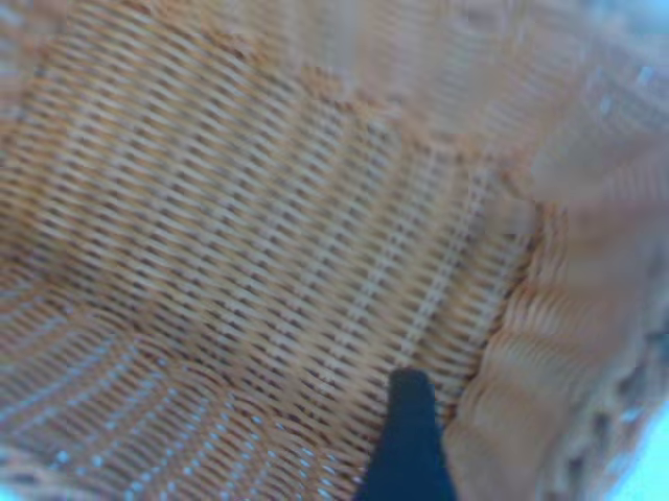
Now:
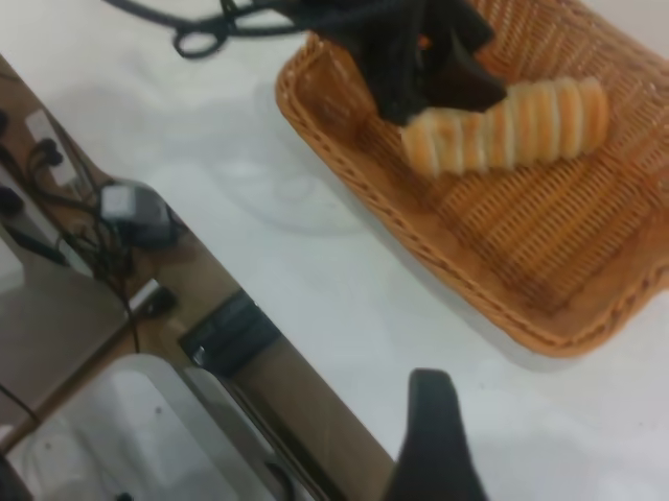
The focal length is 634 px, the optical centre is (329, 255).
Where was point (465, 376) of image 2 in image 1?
out of view
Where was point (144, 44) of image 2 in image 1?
out of view
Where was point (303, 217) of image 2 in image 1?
out of view
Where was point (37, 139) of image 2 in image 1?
out of view
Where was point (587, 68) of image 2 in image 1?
out of view
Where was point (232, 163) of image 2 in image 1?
out of view
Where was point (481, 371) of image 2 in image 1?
out of view
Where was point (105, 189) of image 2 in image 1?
out of view
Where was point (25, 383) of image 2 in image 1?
out of view
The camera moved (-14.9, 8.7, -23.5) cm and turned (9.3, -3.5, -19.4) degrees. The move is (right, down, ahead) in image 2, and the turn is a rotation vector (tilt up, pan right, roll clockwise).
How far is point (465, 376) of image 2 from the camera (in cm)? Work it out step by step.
In image 1: out of view, so can't triangulate
Estimated depth ≈ 47.1 cm
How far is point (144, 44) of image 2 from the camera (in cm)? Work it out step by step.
In image 1: out of view, so can't triangulate
Estimated depth ≈ 59.8 cm
